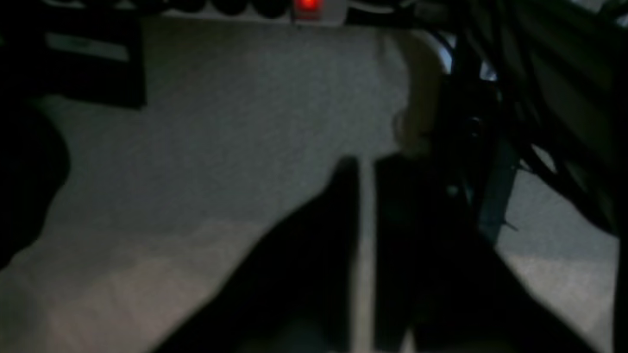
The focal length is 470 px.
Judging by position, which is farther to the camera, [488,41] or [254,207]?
[254,207]

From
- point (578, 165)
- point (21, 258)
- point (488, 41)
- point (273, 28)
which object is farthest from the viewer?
point (21, 258)

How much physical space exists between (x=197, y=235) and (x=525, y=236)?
20.26 inches

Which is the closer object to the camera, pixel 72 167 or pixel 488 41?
pixel 488 41

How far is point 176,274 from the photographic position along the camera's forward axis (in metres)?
0.811

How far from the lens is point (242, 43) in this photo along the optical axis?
62.1cm

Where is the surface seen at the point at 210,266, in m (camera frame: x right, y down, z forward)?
(-0.168, 0.151, 0.796)

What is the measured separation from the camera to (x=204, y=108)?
66.7 centimetres

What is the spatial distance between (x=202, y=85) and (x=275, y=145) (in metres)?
0.121

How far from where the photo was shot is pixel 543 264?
0.701 m

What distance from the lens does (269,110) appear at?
2.155ft

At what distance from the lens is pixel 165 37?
0.631 m

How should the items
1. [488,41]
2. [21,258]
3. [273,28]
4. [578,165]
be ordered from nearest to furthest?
1. [578,165]
2. [488,41]
3. [273,28]
4. [21,258]

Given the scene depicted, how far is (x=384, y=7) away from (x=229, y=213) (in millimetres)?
389

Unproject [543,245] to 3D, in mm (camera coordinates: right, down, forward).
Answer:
(357, 106, 684)

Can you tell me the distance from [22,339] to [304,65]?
768 mm

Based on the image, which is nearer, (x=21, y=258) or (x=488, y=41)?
(x=488, y=41)

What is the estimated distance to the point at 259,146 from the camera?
682 mm

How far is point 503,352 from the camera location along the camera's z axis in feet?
0.195

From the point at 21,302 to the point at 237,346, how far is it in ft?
3.236

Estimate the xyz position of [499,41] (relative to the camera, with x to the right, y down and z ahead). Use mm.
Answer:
(165, -119, 411)

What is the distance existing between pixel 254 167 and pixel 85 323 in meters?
0.474

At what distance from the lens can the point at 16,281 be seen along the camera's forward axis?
863 mm
